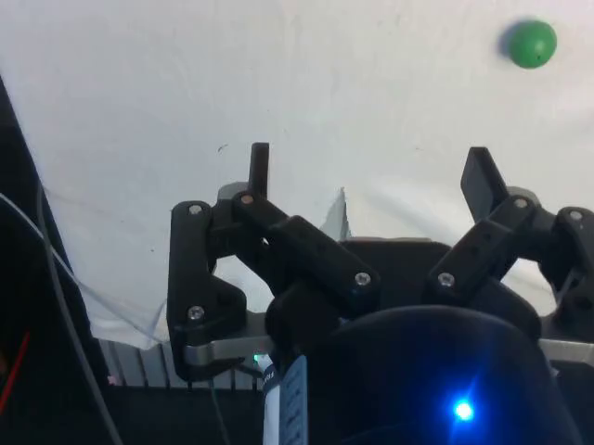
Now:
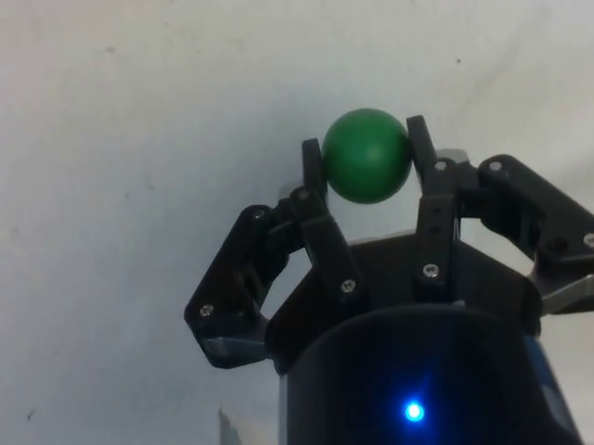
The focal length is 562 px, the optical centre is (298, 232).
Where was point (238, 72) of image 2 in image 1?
out of view
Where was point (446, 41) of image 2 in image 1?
out of view
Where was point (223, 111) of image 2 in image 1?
out of view
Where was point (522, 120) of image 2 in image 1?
out of view
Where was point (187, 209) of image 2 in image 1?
[414, 39]
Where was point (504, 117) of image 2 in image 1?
out of view
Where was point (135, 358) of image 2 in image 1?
[316, 129]
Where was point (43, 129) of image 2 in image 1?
out of view
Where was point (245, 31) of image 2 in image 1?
out of view
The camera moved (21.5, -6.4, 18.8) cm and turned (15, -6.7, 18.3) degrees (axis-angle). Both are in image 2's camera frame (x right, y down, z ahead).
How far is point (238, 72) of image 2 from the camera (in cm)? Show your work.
In image 1: out of view, so can't triangulate
Depth: about 34.4 cm
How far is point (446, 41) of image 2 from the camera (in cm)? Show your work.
In image 1: out of view, so can't triangulate
Depth: about 34.4 cm
